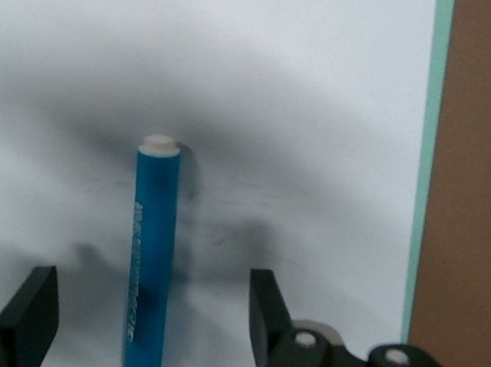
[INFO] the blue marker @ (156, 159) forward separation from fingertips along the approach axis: 1.4 cm
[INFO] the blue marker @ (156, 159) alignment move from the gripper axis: 0.1 cm to the left; 4.3 cm up
